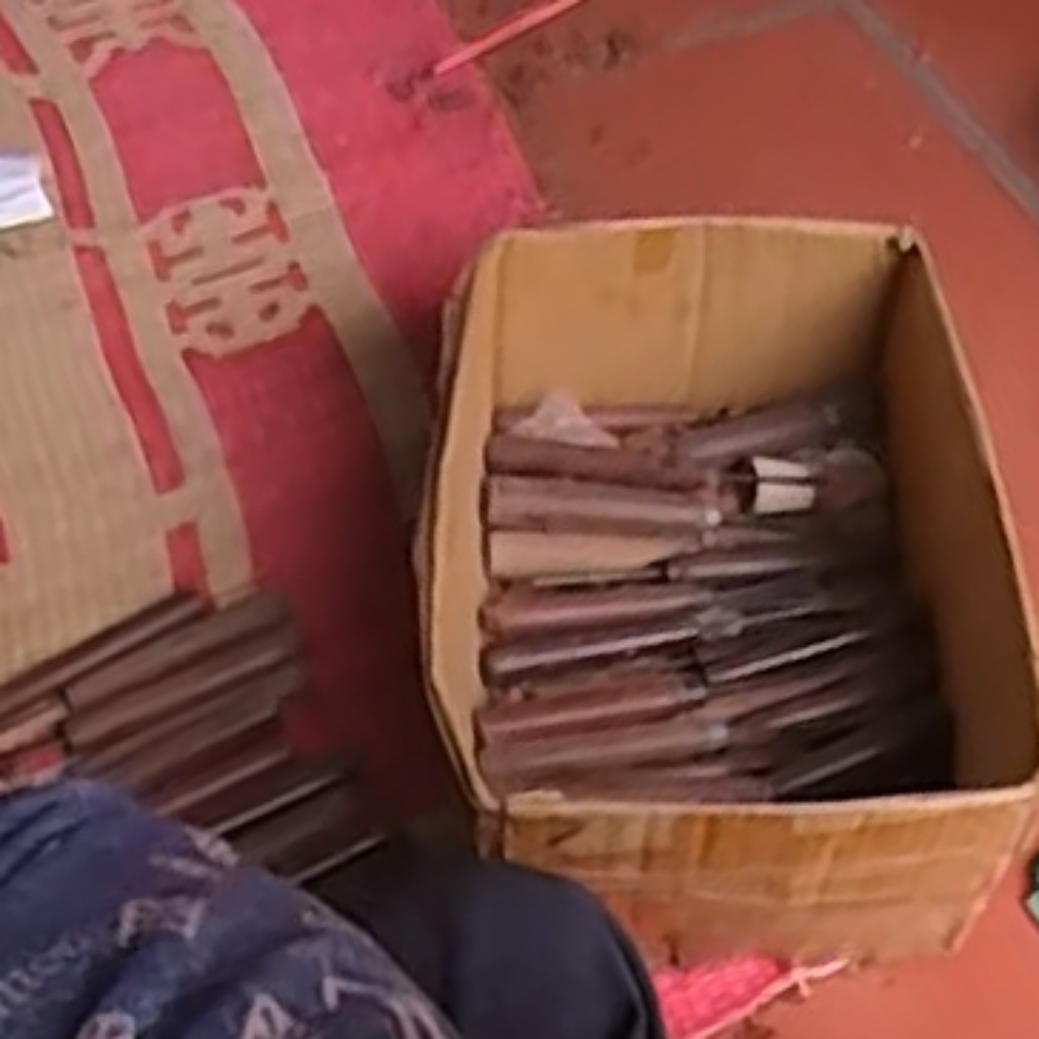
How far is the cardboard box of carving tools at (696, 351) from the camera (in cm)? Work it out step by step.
Opposite edges: (732, 219), (732, 958)
Real size: about 35.6 cm
Size in the image = 958 - 219 = 739 px
Focal length: about 1730 px
Distance = focal length * real size / size in the image = 1730 * 35.6 / 739 = 83.3 cm
